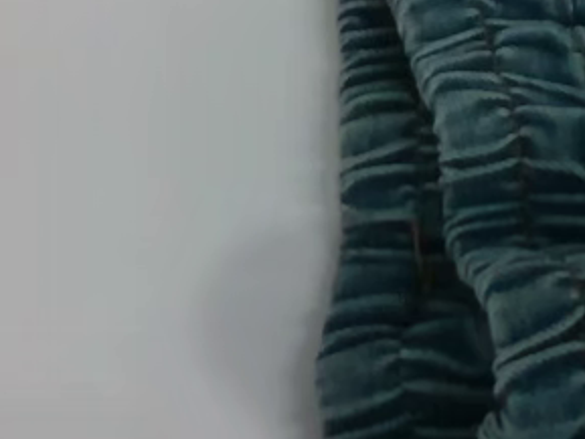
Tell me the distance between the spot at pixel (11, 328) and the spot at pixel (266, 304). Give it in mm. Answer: roughly 53 millimetres
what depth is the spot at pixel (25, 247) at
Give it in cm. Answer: About 27.4 centimetres.
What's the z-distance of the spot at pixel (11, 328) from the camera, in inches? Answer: I'd estimate 10.5 inches.
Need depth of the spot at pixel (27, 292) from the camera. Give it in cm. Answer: 27.0 centimetres, roughly.
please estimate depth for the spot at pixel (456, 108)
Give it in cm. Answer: Close to 26.7 centimetres.
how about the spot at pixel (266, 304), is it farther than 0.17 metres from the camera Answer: Yes.
